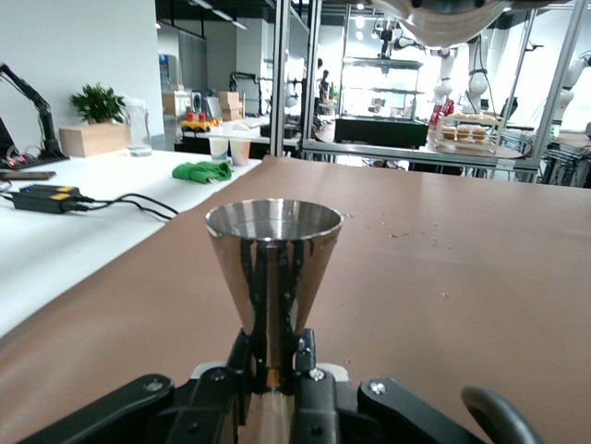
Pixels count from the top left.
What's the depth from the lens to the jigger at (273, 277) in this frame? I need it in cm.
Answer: 10.9cm or so.
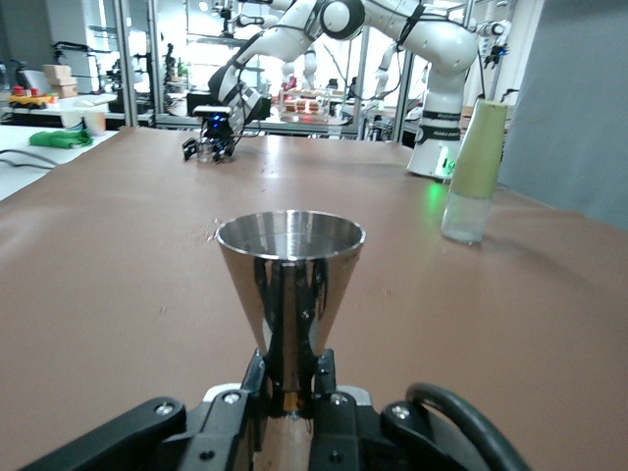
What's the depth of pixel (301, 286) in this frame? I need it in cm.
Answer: 11.3cm or so.
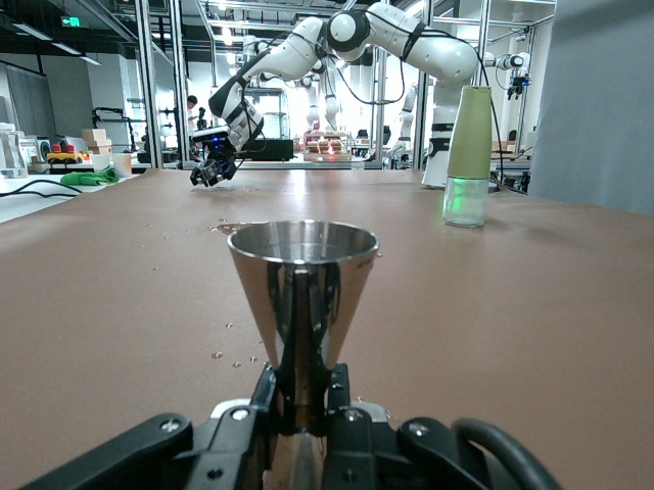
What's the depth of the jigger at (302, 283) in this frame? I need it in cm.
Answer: 11.0cm or so.
